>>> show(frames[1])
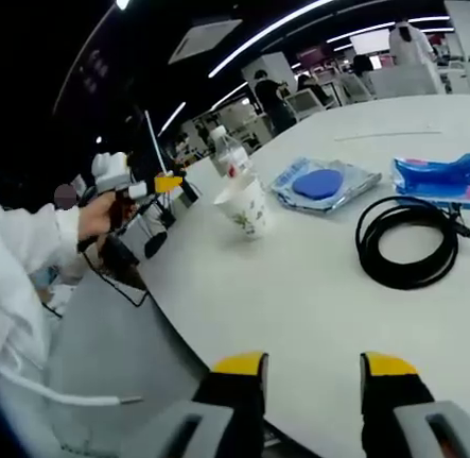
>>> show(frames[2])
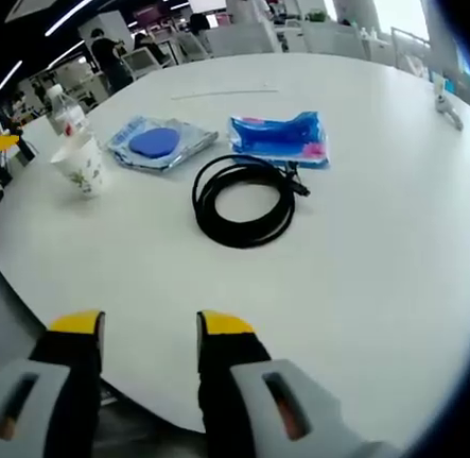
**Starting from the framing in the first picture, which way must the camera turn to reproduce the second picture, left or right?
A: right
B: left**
A

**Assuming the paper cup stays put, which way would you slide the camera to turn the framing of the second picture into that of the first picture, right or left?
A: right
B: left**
B

